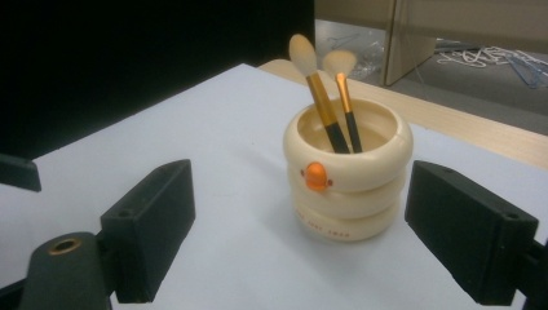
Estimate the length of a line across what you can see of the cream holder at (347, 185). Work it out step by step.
Actual span ≈ 9.6 cm
Edge pixels: (288, 179), (407, 162)
Apparent span = √((407 − 288)² + (179 − 162)²) = 120 px
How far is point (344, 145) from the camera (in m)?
0.244
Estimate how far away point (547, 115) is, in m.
1.361
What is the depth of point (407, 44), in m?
1.608
